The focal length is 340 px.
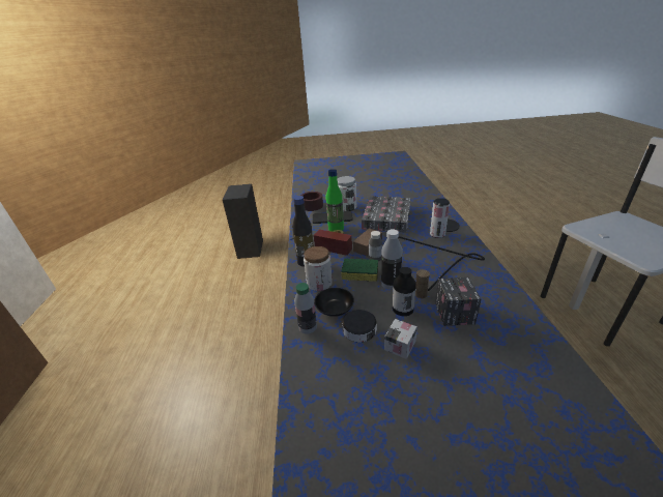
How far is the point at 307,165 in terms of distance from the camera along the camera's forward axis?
195.0 cm

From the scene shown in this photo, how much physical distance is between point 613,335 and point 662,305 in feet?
1.737

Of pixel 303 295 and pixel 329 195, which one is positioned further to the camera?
pixel 329 195

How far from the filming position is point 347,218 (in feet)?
4.441

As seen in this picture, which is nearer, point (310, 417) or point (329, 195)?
point (310, 417)

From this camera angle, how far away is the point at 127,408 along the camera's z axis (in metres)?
1.542

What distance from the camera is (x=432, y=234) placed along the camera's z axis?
1207 millimetres

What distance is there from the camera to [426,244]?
1.168 metres

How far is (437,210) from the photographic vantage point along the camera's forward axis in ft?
3.769

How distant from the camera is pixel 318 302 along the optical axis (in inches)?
36.87

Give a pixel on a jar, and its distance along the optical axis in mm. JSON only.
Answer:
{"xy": [318, 268], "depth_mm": 953}

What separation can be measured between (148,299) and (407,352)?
6.387 ft

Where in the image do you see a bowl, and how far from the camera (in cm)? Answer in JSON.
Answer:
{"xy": [334, 301], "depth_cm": 95.5}

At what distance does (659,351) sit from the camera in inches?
63.58

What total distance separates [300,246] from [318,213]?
0.365m

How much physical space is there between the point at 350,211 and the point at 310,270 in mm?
510

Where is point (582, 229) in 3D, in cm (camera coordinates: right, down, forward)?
(125.0, -9.5, 170.3)

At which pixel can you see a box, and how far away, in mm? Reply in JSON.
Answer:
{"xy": [400, 339], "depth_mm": 768}

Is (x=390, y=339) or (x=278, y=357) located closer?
(x=390, y=339)

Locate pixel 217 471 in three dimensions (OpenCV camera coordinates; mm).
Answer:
(-433, 844, 1294)

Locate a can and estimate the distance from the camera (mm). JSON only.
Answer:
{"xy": [358, 325], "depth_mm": 831}
